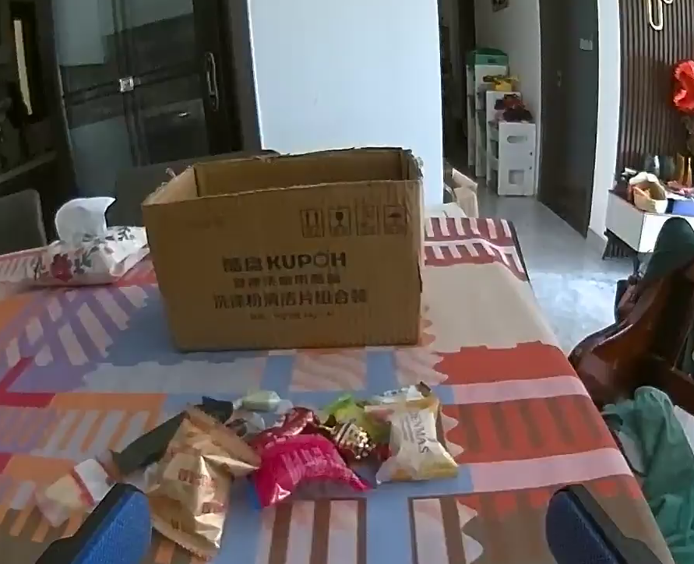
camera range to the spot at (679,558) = 13 in
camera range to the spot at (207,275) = 15 in
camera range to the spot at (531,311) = 18 in
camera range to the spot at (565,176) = 121 in
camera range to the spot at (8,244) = 37 in
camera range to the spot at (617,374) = 20 in
